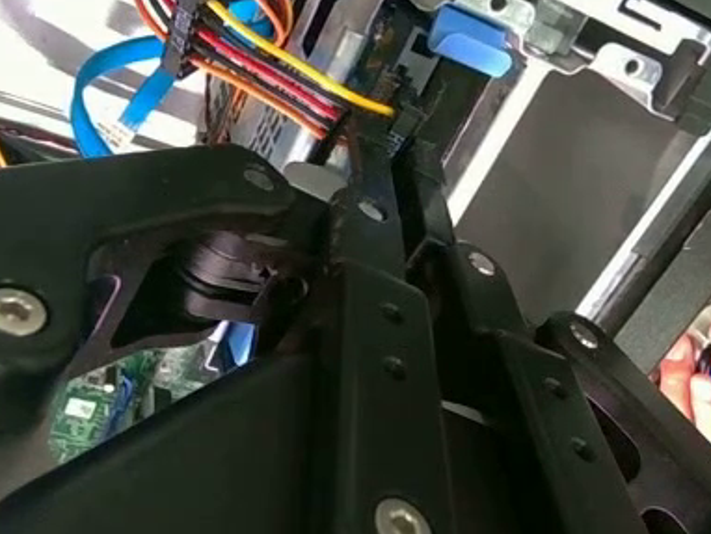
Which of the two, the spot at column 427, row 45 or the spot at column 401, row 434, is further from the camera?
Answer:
The spot at column 427, row 45, by depth.
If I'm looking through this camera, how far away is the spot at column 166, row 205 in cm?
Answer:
About 9.7 centimeters.
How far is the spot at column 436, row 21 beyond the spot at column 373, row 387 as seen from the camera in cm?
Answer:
Close to 6.2 centimeters.
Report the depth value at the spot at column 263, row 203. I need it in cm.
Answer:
Approximately 11.0 centimeters.
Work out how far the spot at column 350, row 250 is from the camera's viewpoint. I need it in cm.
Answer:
Roughly 10.9 centimeters.
